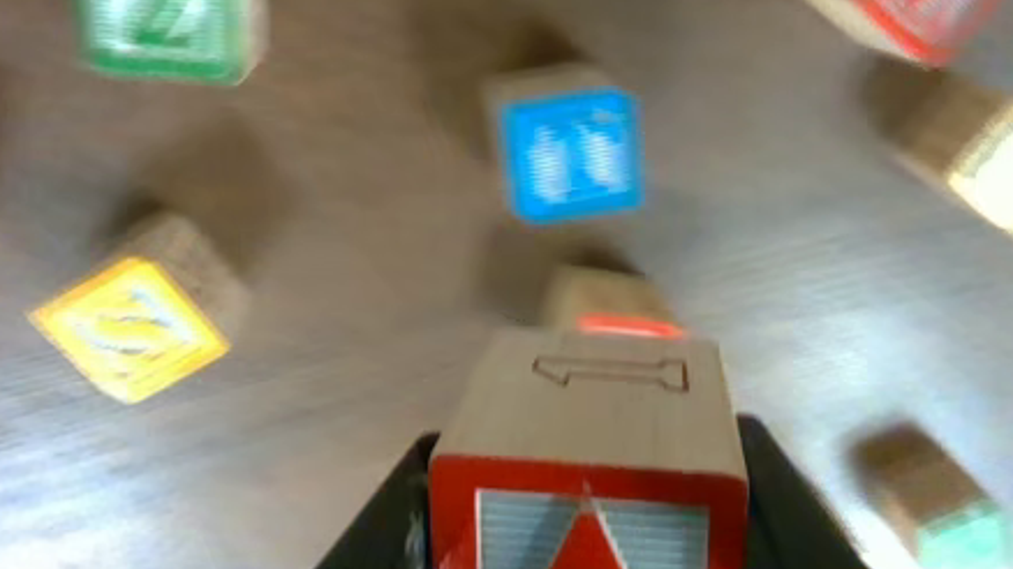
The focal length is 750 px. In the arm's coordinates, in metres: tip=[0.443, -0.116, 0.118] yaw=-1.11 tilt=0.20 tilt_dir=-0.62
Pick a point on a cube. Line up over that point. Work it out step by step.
Cube: at (588, 463)
Where the gripper would land: (492, 170)
Gap right in the picture ≈ -0.001 m
Gap up in the picture ≈ 0.017 m (measured in the arm's xy plane; from this camera angle, the point appears below the landing spot)
Picture right, in the arm's axes = (cos(yaw), sin(yaw)) = (cos(-1.11), sin(-1.11)) = (0.445, -0.896)
Picture up, in the arm's axes = (-sin(yaw), cos(yaw)) = (0.896, 0.445)
Move = gap right × picture right + gap up × picture up = -0.001 × (0.445, -0.896) + 0.017 × (0.896, 0.445) = (0.015, 0.008) m
Target = tip + move = (0.443, -0.116) + (0.015, 0.008) = (0.458, -0.108) m
Distance to move = √(0.015² + 0.008²) = 0.017 m
Lined up already (within 0.02 m)? 0.017 < 0.02, so yes
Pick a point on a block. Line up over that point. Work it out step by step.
Block: at (142, 322)
Where the gripper would land: (492, 170)
Gap right in the picture ≈ -0.087 m
Gap up in the picture ≈ -0.024 m
Picture right, in the arm's axes = (cos(yaw), sin(yaw)) = (cos(-1.11), sin(-1.11)) = (0.445, -0.896)
Picture up, in the arm's axes = (-sin(yaw), cos(yaw)) = (0.896, 0.445)
Move = gap right × picture right + gap up × picture up = -0.087 × (0.445, -0.896) + (-0.024) × (0.896, 0.445) = (-0.060, 0.067) m
Target = tip + move = (0.443, -0.116) + (-0.060, 0.067) = (0.383, -0.049) m
Distance to move = √((-0.060)² + 0.067²) = 0.090 m
Lined up already (within 0.02 m)? 0.090 ≥ 0.02, so no
